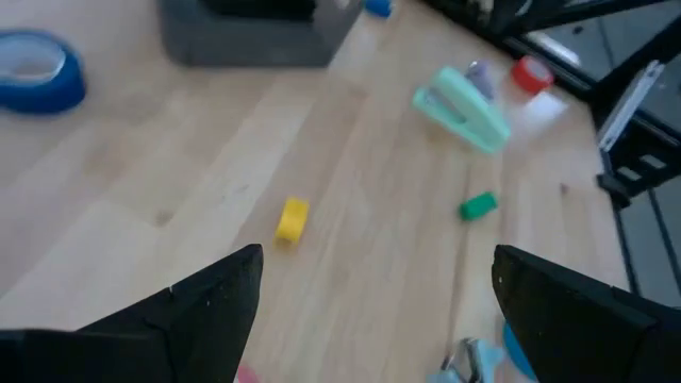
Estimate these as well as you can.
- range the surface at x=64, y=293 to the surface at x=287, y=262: 0.14 m
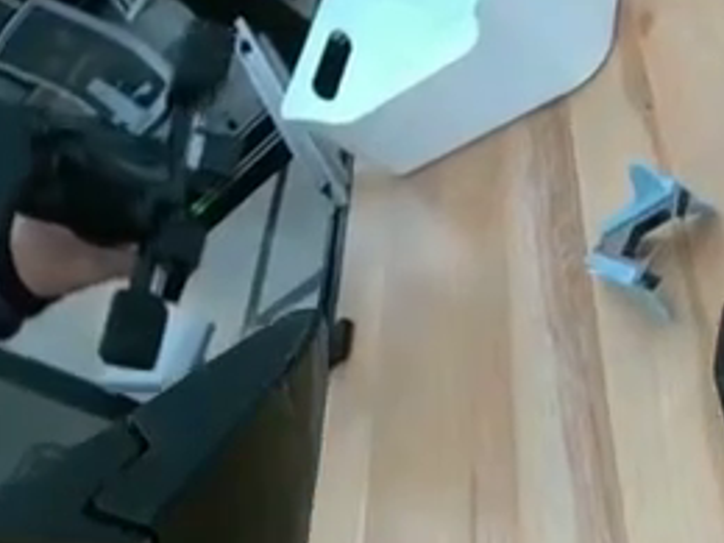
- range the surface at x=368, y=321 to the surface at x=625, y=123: 0.18 m
